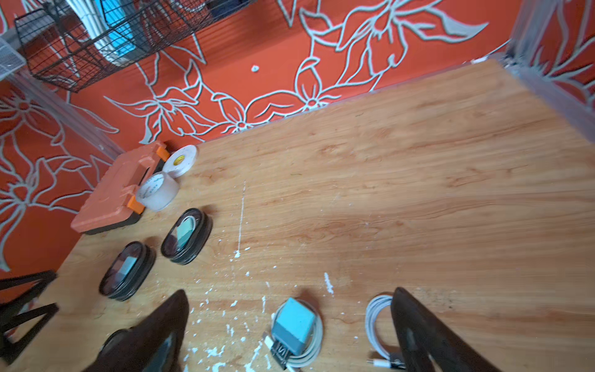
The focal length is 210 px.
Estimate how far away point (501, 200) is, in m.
0.283
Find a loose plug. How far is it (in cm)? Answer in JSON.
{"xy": [293, 322], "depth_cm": 25.7}
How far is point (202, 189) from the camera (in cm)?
54.2
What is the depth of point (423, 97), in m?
0.455
